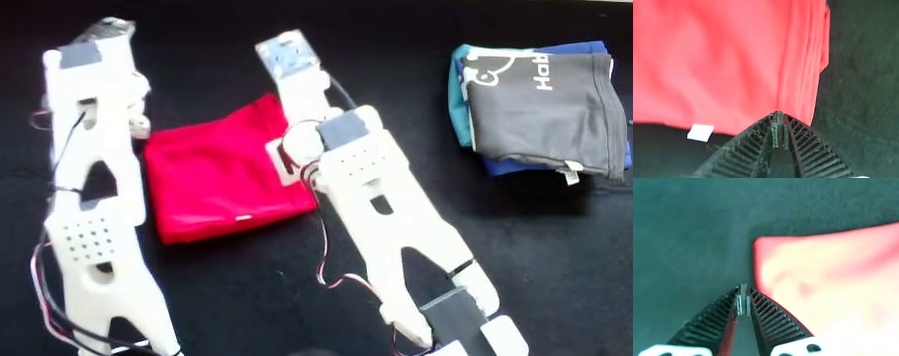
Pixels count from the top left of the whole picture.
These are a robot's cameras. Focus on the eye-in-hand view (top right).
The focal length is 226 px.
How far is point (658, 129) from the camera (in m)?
0.221
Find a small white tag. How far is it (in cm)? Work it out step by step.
Pixel: (700, 131)
Edge pixels: (689, 131), (711, 134)
Size in pixels = √((711 − 689)² + (134 − 131)²) = 22 px
True size ≈ 2.1 cm
Distance = focal length × true size / size in pixels = 226 × 2.1 / 22 = 21.6 cm
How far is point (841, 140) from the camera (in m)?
0.209
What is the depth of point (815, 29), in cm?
20.7
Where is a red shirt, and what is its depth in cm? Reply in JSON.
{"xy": [717, 45], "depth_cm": 21.5}
